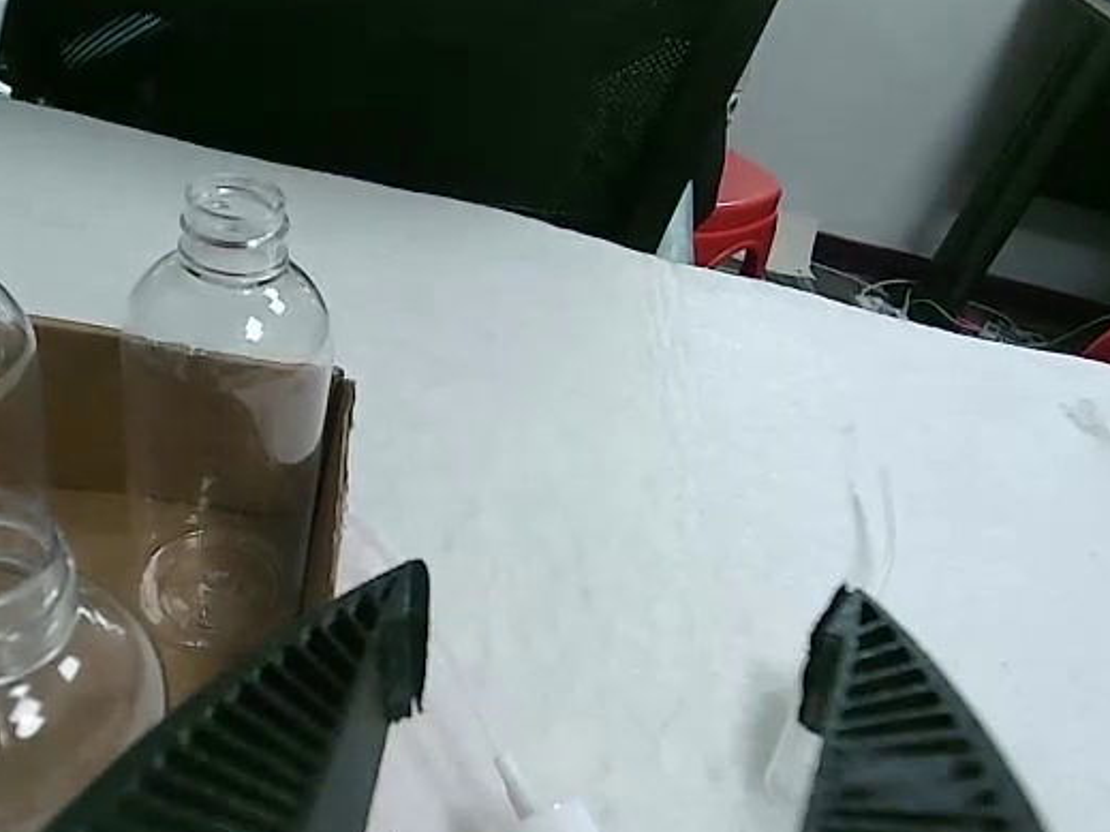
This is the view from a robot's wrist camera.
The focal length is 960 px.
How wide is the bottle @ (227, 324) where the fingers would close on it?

3.9cm

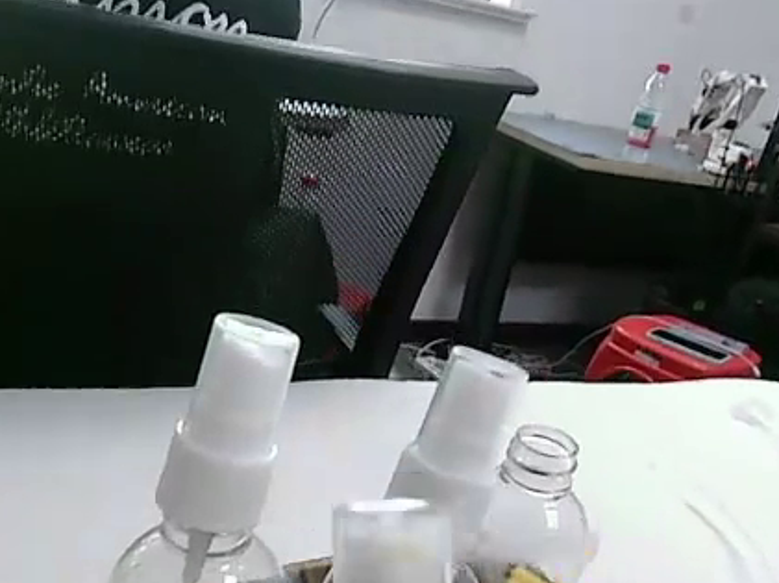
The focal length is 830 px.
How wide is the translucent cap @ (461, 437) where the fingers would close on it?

1.8cm

